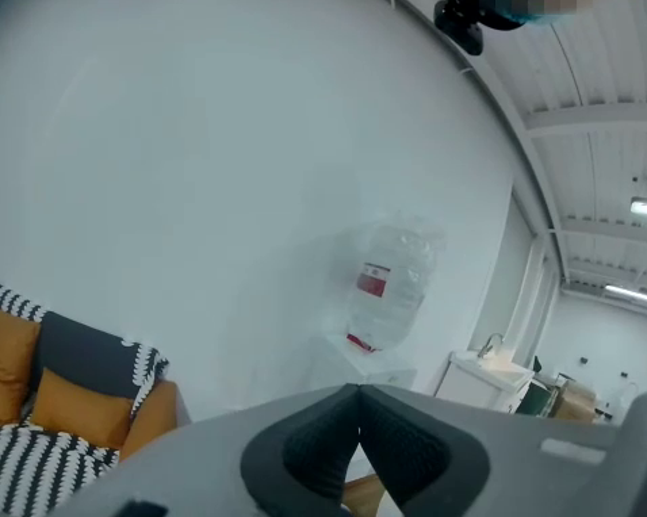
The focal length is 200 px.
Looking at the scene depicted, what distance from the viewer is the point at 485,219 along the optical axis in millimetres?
1197

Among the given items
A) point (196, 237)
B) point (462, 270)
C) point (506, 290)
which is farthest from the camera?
point (506, 290)

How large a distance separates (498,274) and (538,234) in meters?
1.624

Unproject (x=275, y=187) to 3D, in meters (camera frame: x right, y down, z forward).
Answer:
(-0.168, -0.245, 0.704)

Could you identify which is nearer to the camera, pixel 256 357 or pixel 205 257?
pixel 205 257

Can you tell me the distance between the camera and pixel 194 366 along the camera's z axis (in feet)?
2.128

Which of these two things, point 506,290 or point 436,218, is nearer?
point 436,218

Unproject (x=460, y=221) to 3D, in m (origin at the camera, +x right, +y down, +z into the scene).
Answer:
(0.824, -0.251, 1.079)

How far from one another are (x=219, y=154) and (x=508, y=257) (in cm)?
267.7

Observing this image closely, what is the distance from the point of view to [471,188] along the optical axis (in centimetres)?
110.3

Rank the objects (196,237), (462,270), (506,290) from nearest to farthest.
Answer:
(196,237) < (462,270) < (506,290)

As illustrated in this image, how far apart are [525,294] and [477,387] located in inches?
88.43

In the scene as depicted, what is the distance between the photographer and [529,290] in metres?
2.040

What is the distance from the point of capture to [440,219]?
3.293 feet

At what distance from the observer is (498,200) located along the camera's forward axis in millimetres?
1273

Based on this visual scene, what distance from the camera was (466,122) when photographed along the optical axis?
104.8 centimetres

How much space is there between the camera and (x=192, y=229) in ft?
2.053

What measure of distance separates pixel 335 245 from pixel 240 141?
0.499m

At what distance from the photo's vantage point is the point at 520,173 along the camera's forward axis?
1488 millimetres

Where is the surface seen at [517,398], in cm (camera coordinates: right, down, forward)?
(151.3, 108.7, 93.8)

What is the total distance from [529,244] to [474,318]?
7.134 feet

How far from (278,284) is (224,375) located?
0.415 m

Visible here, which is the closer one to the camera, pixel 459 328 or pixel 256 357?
pixel 256 357
